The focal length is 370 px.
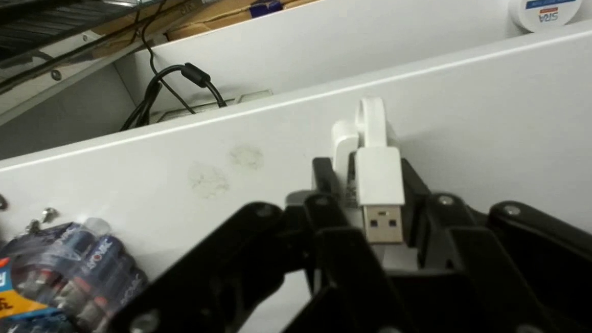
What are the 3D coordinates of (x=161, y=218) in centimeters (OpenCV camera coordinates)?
(-8.7, 3.3, 24.2)

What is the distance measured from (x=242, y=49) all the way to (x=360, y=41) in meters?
0.15

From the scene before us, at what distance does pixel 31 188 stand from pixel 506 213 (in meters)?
0.26

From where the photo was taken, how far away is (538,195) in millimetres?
216

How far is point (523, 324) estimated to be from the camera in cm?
6.8

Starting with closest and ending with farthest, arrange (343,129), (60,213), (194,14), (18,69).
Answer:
(343,129)
(60,213)
(18,69)
(194,14)

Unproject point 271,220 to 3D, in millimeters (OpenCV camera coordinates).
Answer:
(-8, 17, 115)

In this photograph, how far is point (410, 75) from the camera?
186mm

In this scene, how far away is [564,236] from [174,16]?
68.8 centimetres

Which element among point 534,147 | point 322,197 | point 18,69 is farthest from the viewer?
point 18,69

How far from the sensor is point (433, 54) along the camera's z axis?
47.5 centimetres

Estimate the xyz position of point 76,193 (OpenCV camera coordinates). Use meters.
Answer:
(-0.137, 0.017, 0.236)

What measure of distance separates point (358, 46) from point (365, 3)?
5.1 cm

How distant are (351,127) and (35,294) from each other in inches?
7.63

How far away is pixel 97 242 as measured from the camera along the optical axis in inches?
9.50

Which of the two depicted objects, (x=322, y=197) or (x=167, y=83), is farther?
(x=167, y=83)

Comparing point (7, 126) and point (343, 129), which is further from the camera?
point (7, 126)

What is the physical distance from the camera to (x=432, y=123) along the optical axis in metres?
0.20

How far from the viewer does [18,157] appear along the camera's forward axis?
0.24m

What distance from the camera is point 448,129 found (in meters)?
0.20

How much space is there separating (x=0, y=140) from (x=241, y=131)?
0.26m

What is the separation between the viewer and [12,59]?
33.2cm

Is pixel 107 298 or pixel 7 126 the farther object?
pixel 7 126
